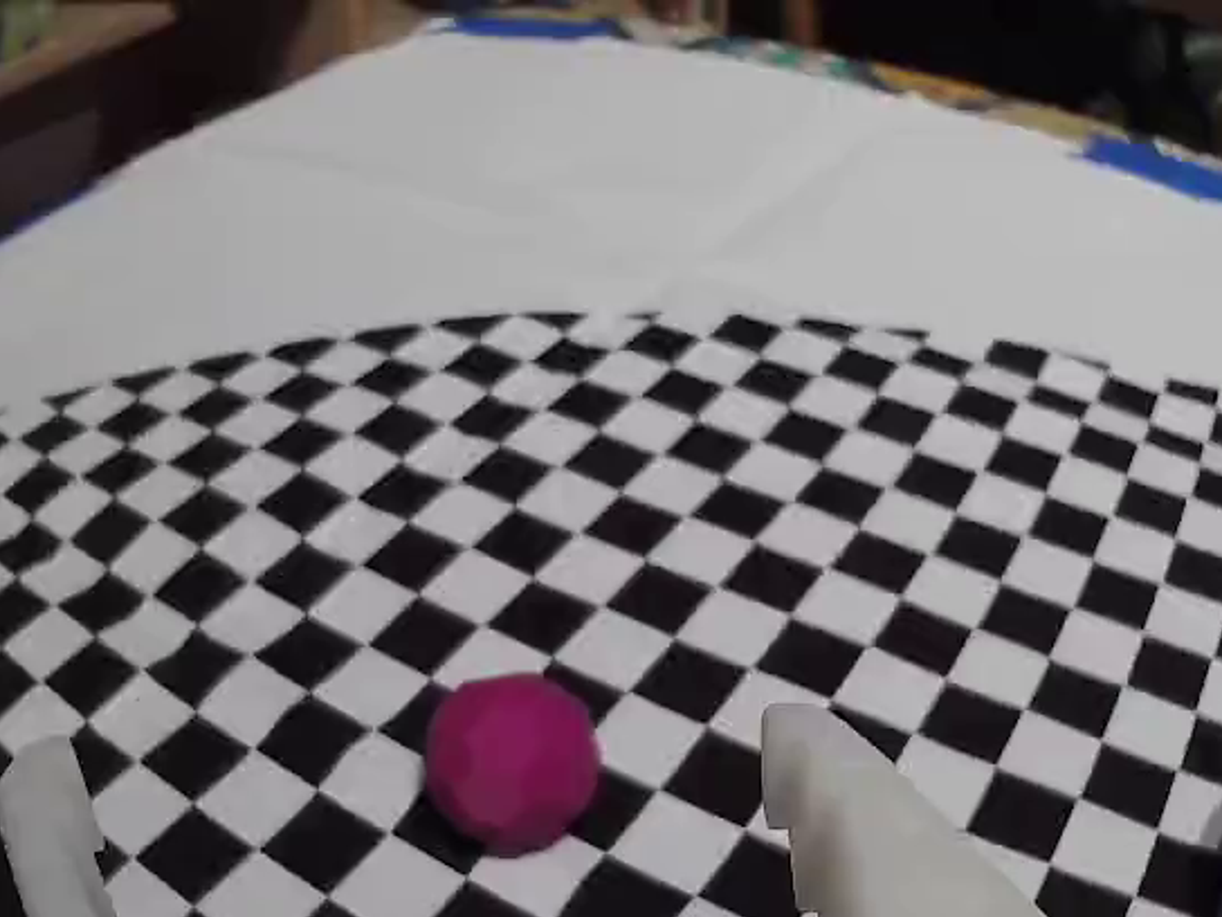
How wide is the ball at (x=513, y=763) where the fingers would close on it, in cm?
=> My estimate is 3.4 cm.
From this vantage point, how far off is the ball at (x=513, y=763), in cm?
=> That's 22.0 cm.
